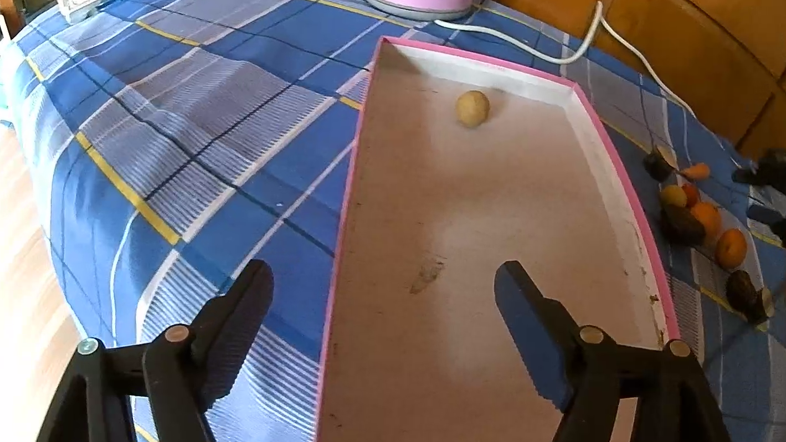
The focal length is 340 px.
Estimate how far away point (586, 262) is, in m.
0.182
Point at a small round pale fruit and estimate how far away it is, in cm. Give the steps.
Location: (473, 106)
Edge pixels: (472, 90), (472, 127)
Size in the image = 127 − 90 = 37 px
True size ≈ 2.8 cm
Depth = focal length × true size ÷ size in the image = 340 × 2.8 ÷ 37 = 25.7 cm
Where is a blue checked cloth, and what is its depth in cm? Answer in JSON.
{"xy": [184, 126], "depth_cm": 21.5}
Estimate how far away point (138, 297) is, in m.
0.143
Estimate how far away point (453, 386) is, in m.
0.130
